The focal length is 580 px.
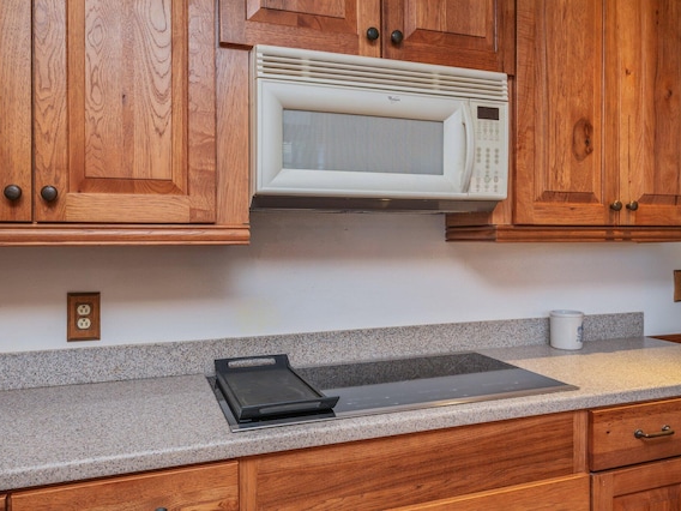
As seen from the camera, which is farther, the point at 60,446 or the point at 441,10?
the point at 441,10

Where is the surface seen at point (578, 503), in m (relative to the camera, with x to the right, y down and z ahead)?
(0.57, 0.59, 1.36)

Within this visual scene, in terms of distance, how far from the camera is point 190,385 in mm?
1468

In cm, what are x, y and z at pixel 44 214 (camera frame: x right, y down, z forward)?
(-61, -9, 121)

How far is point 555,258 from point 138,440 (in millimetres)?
1516

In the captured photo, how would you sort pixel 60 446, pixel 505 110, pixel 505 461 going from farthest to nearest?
pixel 505 110
pixel 505 461
pixel 60 446

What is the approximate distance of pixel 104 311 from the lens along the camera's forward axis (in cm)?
154

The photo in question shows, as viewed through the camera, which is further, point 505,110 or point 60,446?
point 505,110

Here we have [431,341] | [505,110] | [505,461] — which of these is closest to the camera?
[505,461]

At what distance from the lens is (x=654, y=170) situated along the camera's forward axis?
5.73 feet

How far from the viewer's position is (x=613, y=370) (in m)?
1.59

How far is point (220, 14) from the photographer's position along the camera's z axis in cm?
133

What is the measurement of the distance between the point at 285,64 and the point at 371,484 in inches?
37.4

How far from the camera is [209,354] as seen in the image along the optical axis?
1.61m

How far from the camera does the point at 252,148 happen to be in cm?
135

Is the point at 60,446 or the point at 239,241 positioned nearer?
the point at 60,446

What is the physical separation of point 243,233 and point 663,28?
56.3 inches

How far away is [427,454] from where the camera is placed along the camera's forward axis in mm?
1240

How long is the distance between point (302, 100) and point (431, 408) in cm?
76

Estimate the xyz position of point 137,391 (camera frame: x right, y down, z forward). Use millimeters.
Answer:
(-496, 333, 1419)

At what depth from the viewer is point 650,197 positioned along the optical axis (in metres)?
1.76

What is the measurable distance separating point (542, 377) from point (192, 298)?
0.98 meters

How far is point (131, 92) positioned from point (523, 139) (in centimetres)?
103
